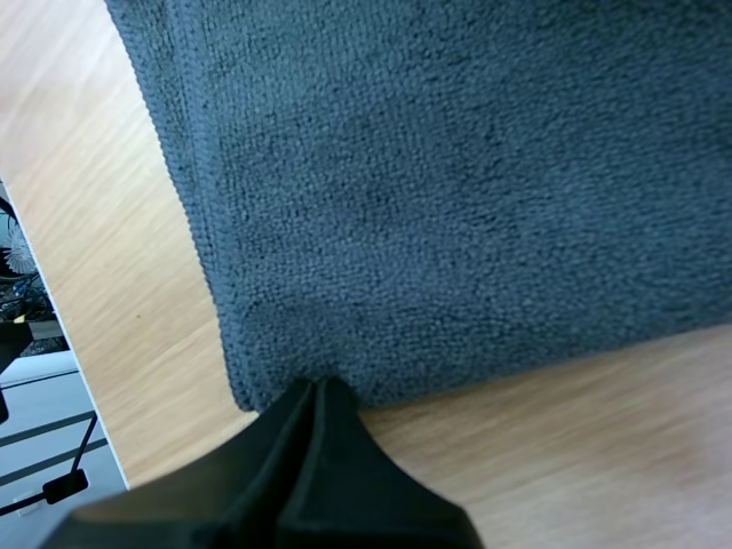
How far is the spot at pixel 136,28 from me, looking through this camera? That's 0.130 metres.
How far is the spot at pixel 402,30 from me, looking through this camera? That's 0.103 metres.
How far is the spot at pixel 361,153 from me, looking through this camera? That's 0.108 metres.
